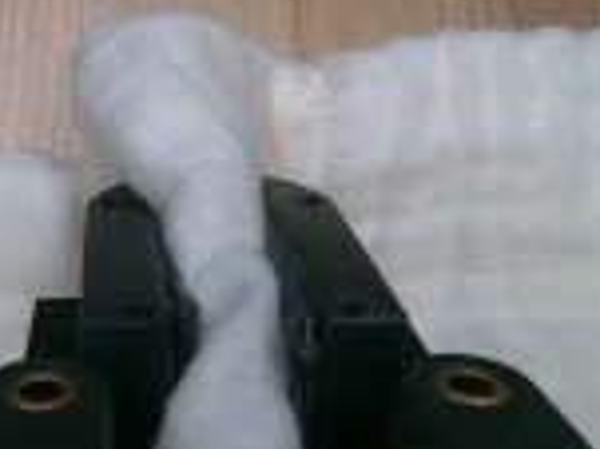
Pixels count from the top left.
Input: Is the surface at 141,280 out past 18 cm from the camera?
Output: No.
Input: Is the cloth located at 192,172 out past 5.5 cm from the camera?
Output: Yes.
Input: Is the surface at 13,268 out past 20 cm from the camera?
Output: No.
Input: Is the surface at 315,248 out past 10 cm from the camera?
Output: No.
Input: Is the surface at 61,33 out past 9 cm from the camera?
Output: Yes.
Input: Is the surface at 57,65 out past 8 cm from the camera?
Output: Yes.
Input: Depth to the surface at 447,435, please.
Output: About 7 cm from the camera.
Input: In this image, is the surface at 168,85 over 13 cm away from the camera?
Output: No.
